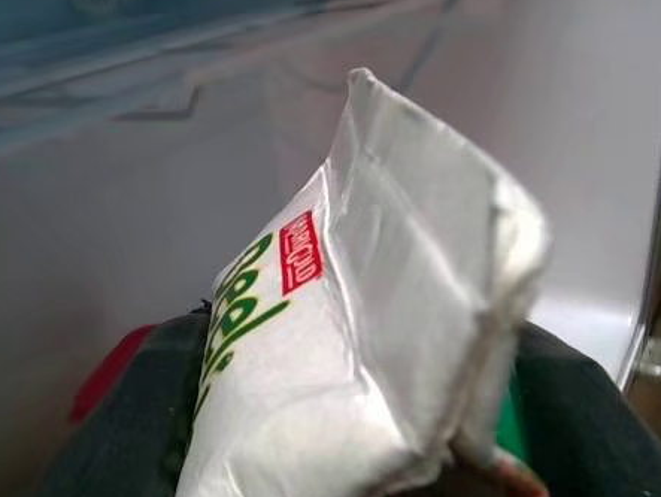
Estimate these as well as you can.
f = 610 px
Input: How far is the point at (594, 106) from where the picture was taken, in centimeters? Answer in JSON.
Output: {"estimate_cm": 32.1}
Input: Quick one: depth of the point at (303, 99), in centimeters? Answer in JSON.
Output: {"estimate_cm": 38.3}
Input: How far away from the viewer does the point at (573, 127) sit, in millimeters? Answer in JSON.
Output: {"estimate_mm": 331}
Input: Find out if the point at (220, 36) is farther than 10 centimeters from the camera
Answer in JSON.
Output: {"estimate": true}
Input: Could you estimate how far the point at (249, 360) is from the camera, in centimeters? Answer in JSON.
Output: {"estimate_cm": 6.7}
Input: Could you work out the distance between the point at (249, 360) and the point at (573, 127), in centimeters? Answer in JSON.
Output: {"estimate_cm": 30.7}
